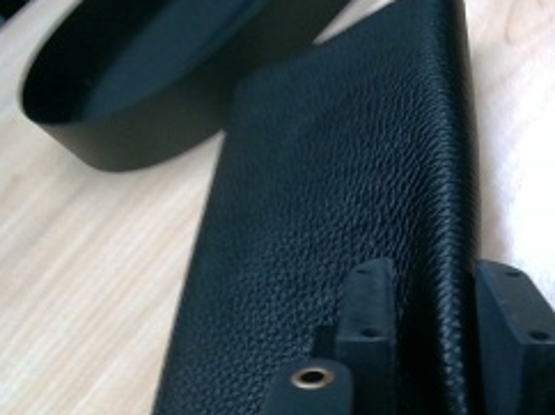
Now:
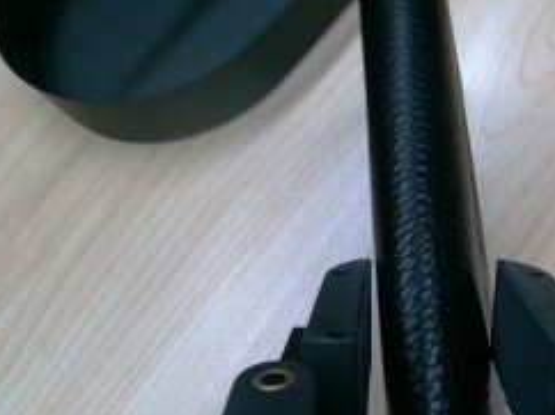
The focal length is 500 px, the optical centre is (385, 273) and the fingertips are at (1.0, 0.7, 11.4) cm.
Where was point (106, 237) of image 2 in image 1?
[83, 259]
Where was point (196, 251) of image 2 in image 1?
[158, 260]
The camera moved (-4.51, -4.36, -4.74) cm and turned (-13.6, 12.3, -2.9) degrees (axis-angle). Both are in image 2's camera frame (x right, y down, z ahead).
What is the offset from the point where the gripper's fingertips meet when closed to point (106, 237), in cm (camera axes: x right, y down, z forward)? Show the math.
Same point in image 1: (83, 259)
Lens distortion: small
Corrected for the turn = (83, 259) rotated by (13.6, -12.3, 2.9) degrees = (-103, 100)
Parallax in x = -103 − 106 = -209 px
Pixels from centre = -103 − 385 = -488 px
Depth = (focal length × move right − pixels from centre × move ahead) ÷ parallax = (500 × (-4.51) − (-488) × (-4.74)) ÷ (-209) = (-2255 − 2313.12) ÷ (-209) = -4568.12 ÷ (-209) = 21.9 cm
Right of the camera = (x − centre x) × depth ÷ focal length = (106 − 385) × 21.9 ÷ 500 = -12.2 cm
Down from the camera = (y − centre y) × depth ÷ focal length = (237 − 273) × 21.9 ÷ 500 = -1.6 cm
From the fingertips = (right, down, depth) − fingertips = (-12.2, -1.6, 21.9) − (1.0, 0.7, 11.4) = (-13.2, -2.3, 10.5) cm
Would the fingertips close on that exact spot? no
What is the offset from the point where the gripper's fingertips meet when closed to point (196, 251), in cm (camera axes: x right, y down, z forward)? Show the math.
Same point in image 1: (158, 260)
Lens distortion: small
Corrected for the turn = (158, 260) rotated by (13.6, -12.3, 2.9) degrees = (3, 110)
Parallax in x = 3 − 196 = -193 px
Pixels from centre = 3 − 385 = -382 px
Depth = (focal length × move right − pixels from centre × move ahead) ÷ parallax = (500 × (-4.51) − (-382) × (-4.74)) ÷ (-193) = (-2255 − 1810.68) ÷ (-193) = -4065.68 ÷ (-193) = 21.1 cm
Right of the camera = (x − centre x) × depth ÷ focal length = (196 − 385) × 21.1 ÷ 500 = -8.0 cm
Down from the camera = (y − centre y) × depth ÷ focal length = (251 − 273) × 21.1 ÷ 500 = -0.9 cm
From the fingertips = (right, down, depth) − fingertips = (-8.0, -0.9, 21.1) − (1.0, 0.7, 11.4) = (-9.0, -1.6, 9.7) cm
Would the fingertips close on that exact spot? no
